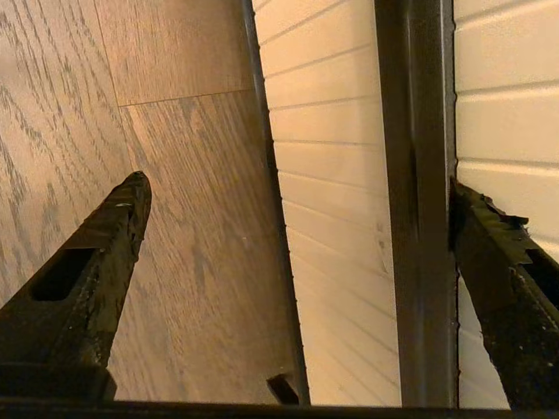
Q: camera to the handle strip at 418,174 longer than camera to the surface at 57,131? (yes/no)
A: no
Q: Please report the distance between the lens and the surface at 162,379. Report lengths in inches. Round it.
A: The camera is 15in from the surface at 162,379.
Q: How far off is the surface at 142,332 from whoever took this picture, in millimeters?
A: Looks like 369mm.
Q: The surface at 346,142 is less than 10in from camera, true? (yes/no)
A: yes
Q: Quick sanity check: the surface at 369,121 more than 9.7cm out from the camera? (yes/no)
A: yes
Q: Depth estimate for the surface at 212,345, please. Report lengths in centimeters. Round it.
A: It's roughly 40cm from the lens.
